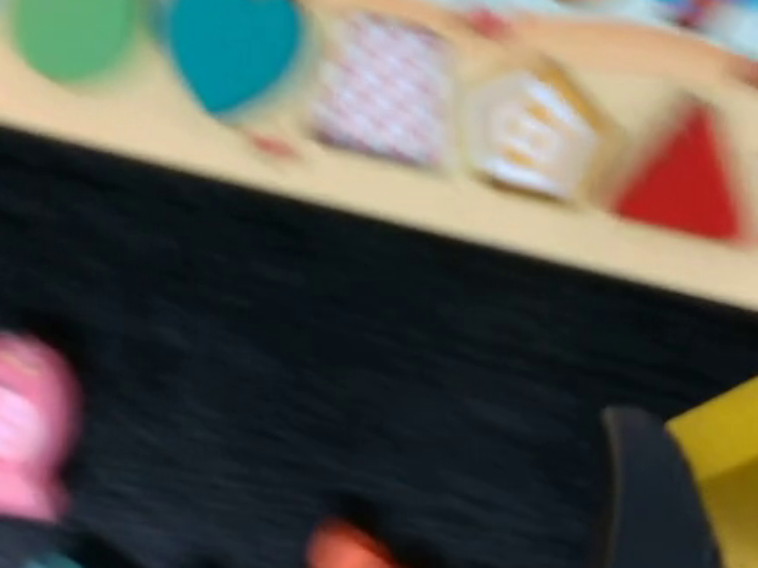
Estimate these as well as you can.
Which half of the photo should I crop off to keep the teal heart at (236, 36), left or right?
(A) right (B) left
A
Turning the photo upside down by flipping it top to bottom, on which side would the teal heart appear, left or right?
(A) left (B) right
A
